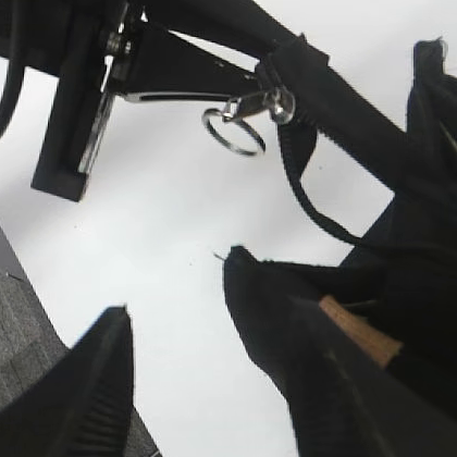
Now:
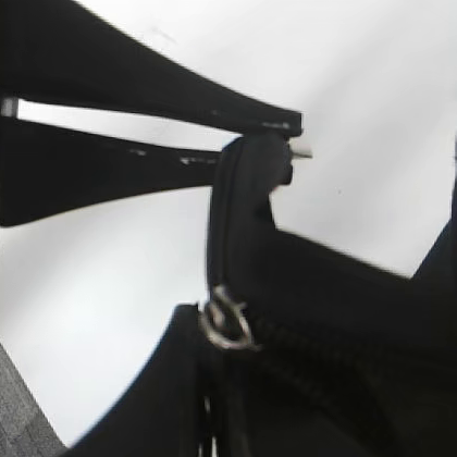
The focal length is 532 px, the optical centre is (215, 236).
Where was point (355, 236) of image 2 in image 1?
[327, 198]
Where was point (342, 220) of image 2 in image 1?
[319, 184]
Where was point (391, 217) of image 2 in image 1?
[356, 186]
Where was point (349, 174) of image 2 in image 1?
[330, 151]
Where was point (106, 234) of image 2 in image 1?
[124, 174]
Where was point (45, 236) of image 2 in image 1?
hidden
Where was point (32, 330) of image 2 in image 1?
[48, 244]
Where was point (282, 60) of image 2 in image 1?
hidden
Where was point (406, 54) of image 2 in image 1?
[387, 67]
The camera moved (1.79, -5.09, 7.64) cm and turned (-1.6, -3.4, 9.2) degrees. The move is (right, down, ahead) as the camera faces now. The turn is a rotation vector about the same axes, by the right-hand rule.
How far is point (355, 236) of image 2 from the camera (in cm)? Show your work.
In image 1: (327, 198)
Lens distortion: small
Without the rotation = (327, 198) rotated by (1.6, 3.4, -9.2) degrees = (352, 162)
Disparity in y = 162 - 236 = -74 px
Pixels from centre = 162 - 236 = -74 px
Depth = (focal length * move down - pixels from centre * move ahead) / disparity = (532 * (-5.09) - (-74) * 7.64) / (-74) = (-2707.88 - (-565.36)) / (-74) = -2142.52 / (-74) = 29.0 cm
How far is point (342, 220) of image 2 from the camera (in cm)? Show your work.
In image 1: (319, 184)
Lens distortion: small
Without the rotation = (319, 184) rotated by (1.6, 3.4, -9.2) degrees = (341, 149)
Disparity in y = 149 - 220 = -71 px
Pixels from centre = 149 - 236 = -87 px
Depth = (focal length * move down - pixels from centre * move ahead) / disparity = (532 * (-5.09) - (-87) * 7.64) / (-71) = (-2707.88 - (-664.68)) / (-71) = -2043.2 / (-71) = 28.8 cm
